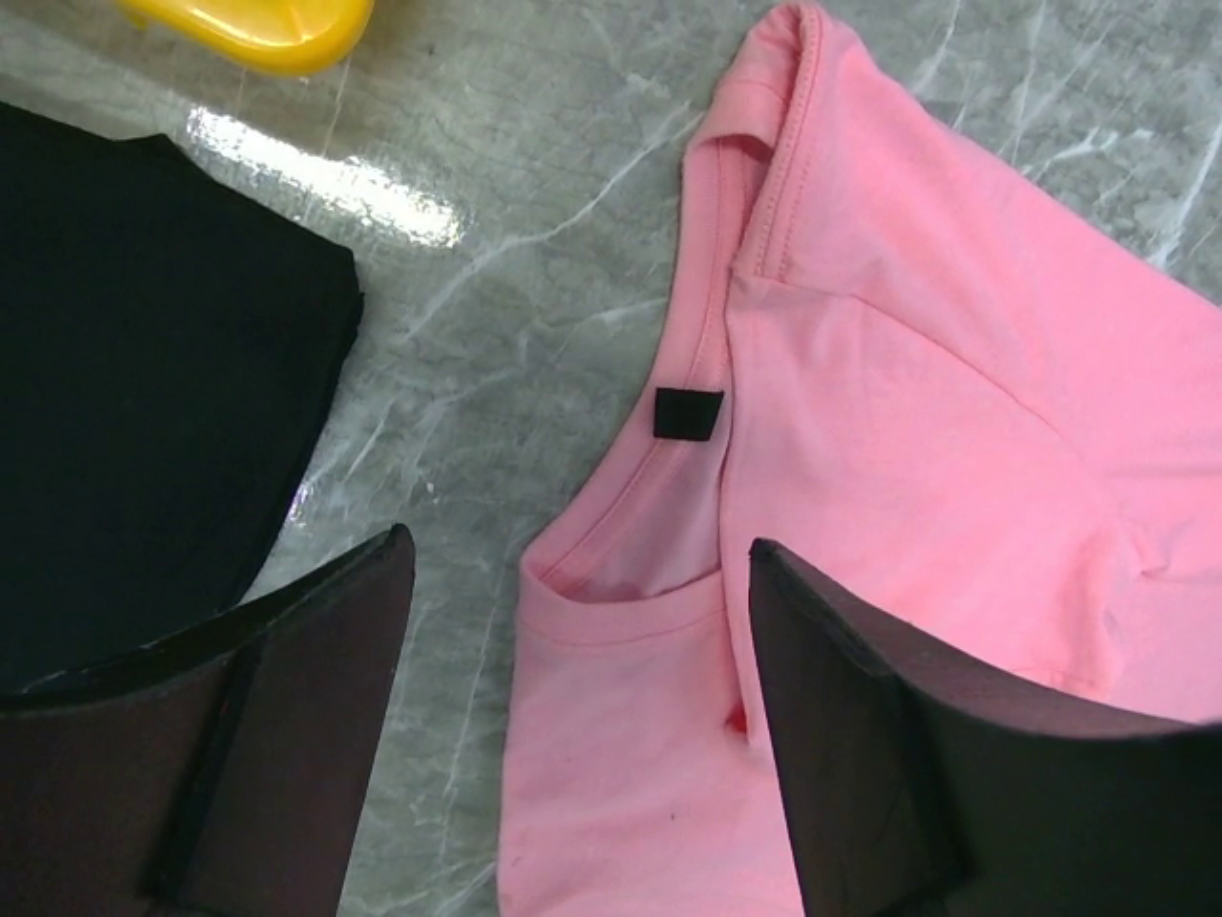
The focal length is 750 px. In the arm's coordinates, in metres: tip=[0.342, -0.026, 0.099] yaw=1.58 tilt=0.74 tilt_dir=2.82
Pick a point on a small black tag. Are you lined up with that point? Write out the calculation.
Small black tag: at (684, 415)
Spot straight below the gripper: (509, 468)
Gap right in the image ~ 0.053 m
Gap up in the image ~ 0.017 m
Image right, in the arm's axes = (cos(yaw), sin(yaw)) = (cos(1.58), sin(1.58)) = (-0.009, 1.000)
Image up, in the arm's axes = (-sin(yaw), cos(yaw)) = (-1.000, -0.009)
Move = gap right * image right + gap up * image up = 0.053 * (-0.009, 1.000) + 0.017 * (-1.000, -0.009) = (-0.017, 0.053) m
Goal = tip + move = (0.342, -0.026) + (-0.017, 0.053) = (0.325, 0.027) m
Distance to move = sqrt((-0.017)**2 + 0.053**2) = 0.056 m
Lined up (within 0.02 m)? 0.056 >= 0.02, so no
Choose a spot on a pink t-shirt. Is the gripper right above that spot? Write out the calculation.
Pink t-shirt: at (969, 419)
Spot straight below the gripper: (509, 468)
Gap right in the image ~ 0.161 m
Gap up in the image ~ 0.014 m
Image right, in the arm's axes = (cos(yaw), sin(yaw)) = (cos(1.58), sin(1.58)) = (-0.009, 1.000)
Image up, in the arm's axes = (-sin(yaw), cos(yaw)) = (-1.000, -0.009)
Move = gap right * image right + gap up * image up = 0.161 * (-0.009, 1.000) + 0.014 * (-1.000, -0.009) = (-0.015, 0.161) m
Goal = tip + move = (0.342, -0.026) + (-0.015, 0.161) = (0.327, 0.135) m
Distance to move = sqrt((-0.015)**2 + 0.161**2) = 0.162 m
Lined up (within 0.02 m)? 0.162 >= 0.02, so no
